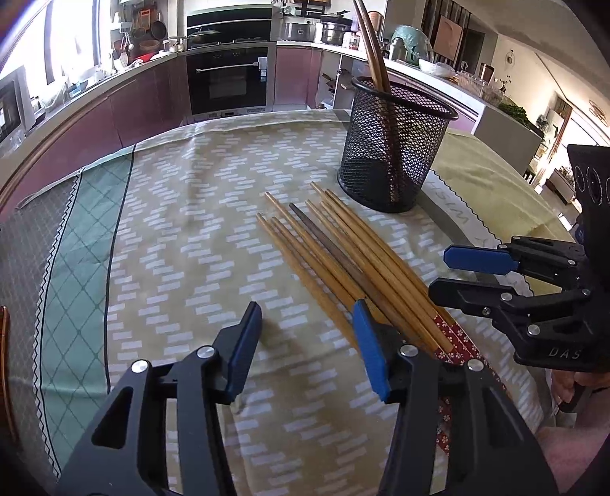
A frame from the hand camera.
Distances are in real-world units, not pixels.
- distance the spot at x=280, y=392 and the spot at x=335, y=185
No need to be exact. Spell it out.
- one hundred seventy-one millimetres
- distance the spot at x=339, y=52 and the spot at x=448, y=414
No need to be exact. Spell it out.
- one thousand eight hundred twenty-three millimetres
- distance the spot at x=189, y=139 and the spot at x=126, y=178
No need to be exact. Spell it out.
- eighty-five millimetres
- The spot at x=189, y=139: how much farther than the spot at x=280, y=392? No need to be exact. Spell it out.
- one hundred twenty-four millimetres
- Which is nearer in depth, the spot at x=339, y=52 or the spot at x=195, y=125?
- the spot at x=195, y=125
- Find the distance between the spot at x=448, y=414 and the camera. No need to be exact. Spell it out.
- eighty-seven millimetres
